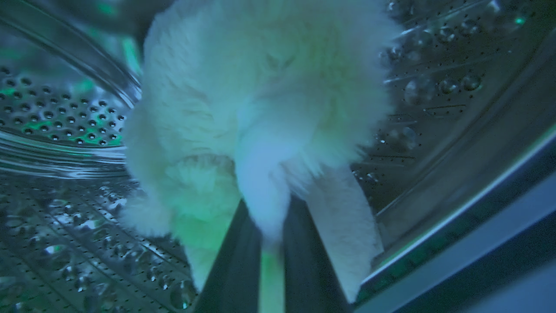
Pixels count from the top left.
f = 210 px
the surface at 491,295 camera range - 85 mm.
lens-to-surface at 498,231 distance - 86 mm.
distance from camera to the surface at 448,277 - 97 mm.
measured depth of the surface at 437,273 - 100 mm.
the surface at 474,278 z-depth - 90 mm.
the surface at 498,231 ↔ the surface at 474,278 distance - 24 mm.
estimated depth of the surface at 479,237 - 90 mm.
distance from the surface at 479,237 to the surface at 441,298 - 35 mm.
